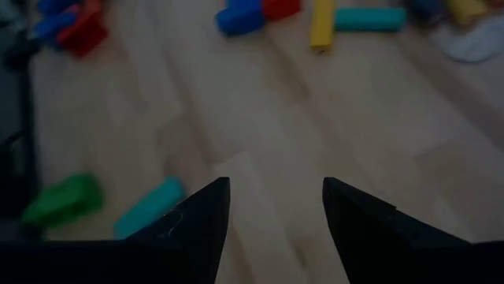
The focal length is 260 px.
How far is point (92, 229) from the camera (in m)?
0.27
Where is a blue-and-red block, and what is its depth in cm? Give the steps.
Location: (246, 16)
Edge pixels: (216, 18), (285, 18)
Span in the image = 285 - 216 = 69 px
True span ≈ 9.0 cm
Distance from the camera = focal length · true span / span in the image = 260 · 9.0 / 69 = 33.9 cm
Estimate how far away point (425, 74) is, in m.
0.27
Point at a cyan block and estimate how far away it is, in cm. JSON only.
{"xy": [163, 198], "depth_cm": 25.5}
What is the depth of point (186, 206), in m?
0.08
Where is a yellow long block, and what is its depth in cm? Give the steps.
Location: (319, 39)
Edge pixels: (312, 25), (333, 26)
Span in the image = √((333 - 312)² + (26 - 25)²) = 21 px
True span ≈ 2.5 cm
Distance from the camera = focal length · true span / span in the image = 260 · 2.5 / 21 = 31.0 cm
